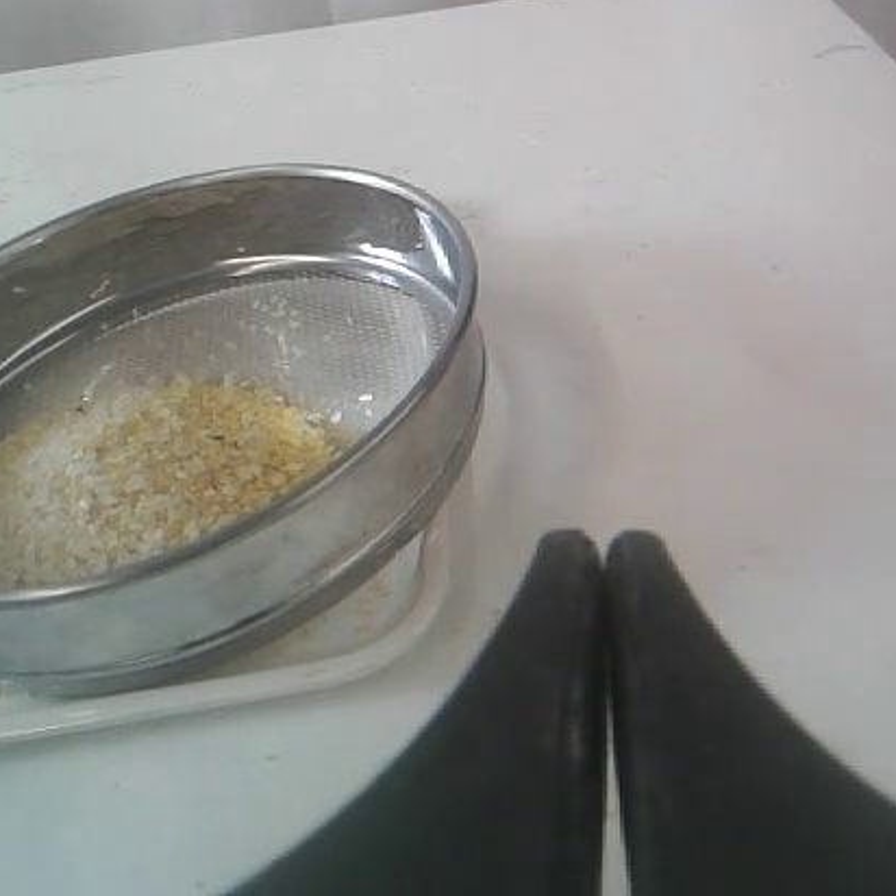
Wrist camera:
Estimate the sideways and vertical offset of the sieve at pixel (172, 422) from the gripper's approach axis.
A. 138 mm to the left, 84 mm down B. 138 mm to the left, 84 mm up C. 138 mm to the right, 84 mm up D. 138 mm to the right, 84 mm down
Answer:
A. 138 mm to the left, 84 mm down
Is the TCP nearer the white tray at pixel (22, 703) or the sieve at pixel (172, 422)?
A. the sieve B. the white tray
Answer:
B. the white tray
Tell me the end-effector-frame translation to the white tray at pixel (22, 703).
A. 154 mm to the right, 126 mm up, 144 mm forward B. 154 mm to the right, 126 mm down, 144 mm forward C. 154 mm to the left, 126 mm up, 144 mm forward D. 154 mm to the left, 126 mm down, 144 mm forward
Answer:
D. 154 mm to the left, 126 mm down, 144 mm forward
